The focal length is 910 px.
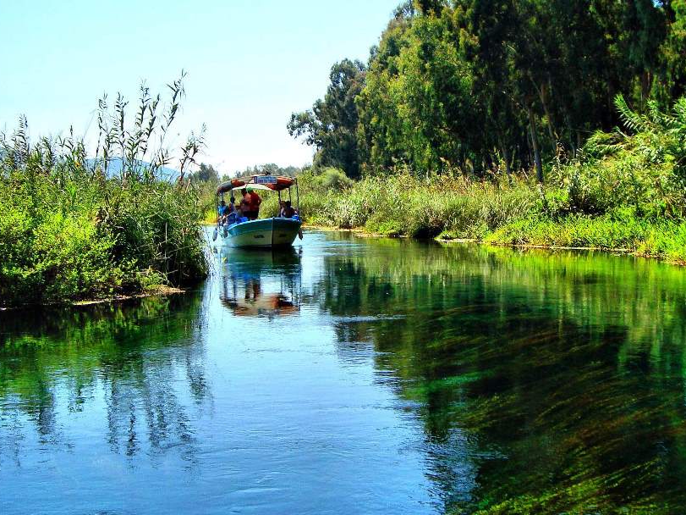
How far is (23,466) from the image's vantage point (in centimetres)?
757

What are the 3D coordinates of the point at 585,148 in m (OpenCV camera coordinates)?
(9.70, -4.35, 36.11)

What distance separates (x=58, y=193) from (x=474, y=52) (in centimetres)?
2632

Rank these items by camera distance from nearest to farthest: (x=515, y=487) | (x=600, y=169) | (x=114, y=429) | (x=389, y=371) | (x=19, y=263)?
(x=515, y=487)
(x=114, y=429)
(x=389, y=371)
(x=19, y=263)
(x=600, y=169)

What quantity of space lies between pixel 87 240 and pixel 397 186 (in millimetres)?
30354

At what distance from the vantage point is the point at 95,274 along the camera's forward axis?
17.6 metres

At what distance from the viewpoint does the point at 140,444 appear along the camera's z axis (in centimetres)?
815

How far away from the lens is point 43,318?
620 inches

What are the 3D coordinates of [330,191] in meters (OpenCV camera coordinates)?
(-0.86, -4.46, 61.93)

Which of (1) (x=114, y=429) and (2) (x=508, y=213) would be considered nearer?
(1) (x=114, y=429)

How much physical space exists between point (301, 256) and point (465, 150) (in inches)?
748

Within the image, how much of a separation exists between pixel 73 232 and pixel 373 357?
24.8 feet

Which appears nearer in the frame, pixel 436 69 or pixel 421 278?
pixel 421 278

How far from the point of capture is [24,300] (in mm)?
16820

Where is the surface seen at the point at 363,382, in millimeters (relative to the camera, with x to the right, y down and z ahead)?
(234, 1434, 10467)

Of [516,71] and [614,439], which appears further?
[516,71]

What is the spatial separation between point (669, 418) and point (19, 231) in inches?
467

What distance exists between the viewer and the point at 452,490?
22.1ft

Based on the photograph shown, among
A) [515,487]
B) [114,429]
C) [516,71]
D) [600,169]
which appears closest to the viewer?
[515,487]

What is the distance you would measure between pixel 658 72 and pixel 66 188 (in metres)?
23.8

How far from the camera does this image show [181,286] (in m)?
21.4

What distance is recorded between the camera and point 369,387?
10199 millimetres

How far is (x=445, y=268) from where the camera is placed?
82.3 ft
